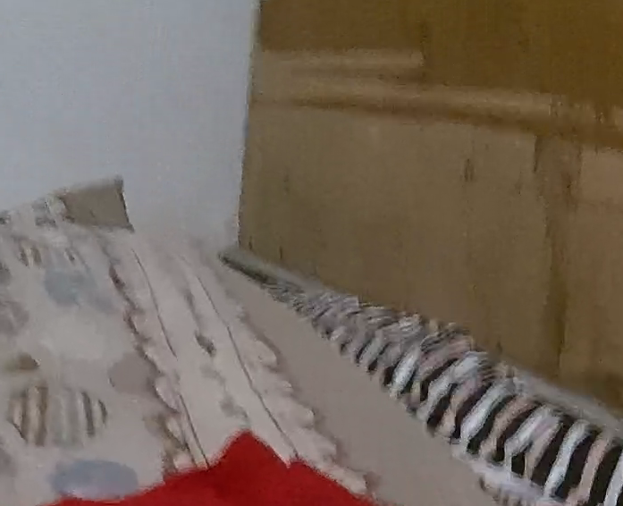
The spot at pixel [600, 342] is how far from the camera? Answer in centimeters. 82.0 centimeters
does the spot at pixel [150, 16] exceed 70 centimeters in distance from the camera yes
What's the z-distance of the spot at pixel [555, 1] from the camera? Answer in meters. 0.865 meters
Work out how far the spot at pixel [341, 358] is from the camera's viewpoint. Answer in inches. 26.1 inches
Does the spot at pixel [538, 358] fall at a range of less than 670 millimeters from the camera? no
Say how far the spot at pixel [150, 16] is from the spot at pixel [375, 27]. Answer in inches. 22.4 inches
